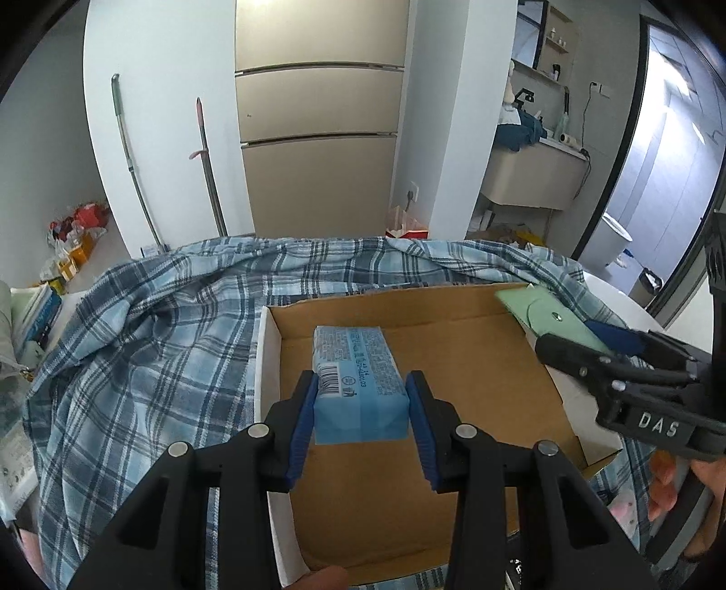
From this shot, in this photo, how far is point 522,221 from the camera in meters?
1.940

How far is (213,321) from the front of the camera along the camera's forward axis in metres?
0.223

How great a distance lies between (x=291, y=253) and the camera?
255mm

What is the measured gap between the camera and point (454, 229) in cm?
132.4

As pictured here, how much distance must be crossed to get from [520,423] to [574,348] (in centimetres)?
9.3

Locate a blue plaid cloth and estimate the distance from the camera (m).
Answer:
(150, 345), 0.190 m

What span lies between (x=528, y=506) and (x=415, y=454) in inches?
4.73

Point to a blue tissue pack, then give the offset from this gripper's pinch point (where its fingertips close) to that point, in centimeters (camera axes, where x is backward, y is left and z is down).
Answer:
(356,381), offset (1.2, 0.3, -0.2)

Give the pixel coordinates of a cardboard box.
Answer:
[472, 363]

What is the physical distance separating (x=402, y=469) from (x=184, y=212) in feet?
5.310

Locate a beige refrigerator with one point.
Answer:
[318, 114]

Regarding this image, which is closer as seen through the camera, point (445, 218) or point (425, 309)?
point (425, 309)

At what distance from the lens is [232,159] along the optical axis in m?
1.141

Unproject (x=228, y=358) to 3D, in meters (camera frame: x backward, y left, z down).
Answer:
(-0.205, 0.110, 0.042)

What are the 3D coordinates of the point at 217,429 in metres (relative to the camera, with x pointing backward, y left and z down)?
(-0.165, 0.104, 0.088)

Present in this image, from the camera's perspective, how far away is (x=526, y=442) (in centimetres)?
16.9

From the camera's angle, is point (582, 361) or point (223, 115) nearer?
point (582, 361)

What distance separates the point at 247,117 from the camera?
650 mm

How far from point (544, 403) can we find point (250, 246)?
0.307 m

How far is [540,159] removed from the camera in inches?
40.66
